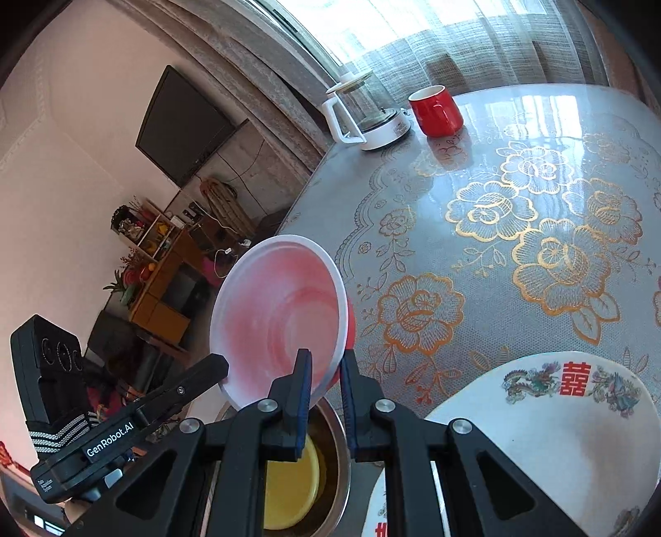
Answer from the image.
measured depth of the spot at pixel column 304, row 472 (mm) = 159
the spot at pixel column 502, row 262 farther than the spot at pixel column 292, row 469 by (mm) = 36
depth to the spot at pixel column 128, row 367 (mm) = 2073
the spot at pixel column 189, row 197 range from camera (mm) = 1919
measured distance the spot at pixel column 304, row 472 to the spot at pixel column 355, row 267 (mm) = 246
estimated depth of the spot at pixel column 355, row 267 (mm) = 328
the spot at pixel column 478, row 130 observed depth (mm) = 332
